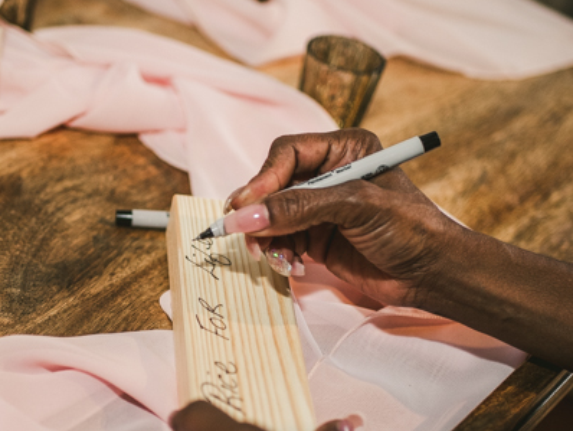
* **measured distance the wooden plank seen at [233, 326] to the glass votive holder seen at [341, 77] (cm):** 25.9
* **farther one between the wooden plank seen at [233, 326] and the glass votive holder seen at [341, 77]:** glass votive holder
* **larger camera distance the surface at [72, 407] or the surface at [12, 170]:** surface at [12, 170]
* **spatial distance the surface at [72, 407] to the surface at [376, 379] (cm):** 15.7
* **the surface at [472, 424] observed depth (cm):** 49.7
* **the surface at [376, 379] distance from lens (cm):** 51.2
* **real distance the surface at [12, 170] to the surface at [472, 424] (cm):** 31.6
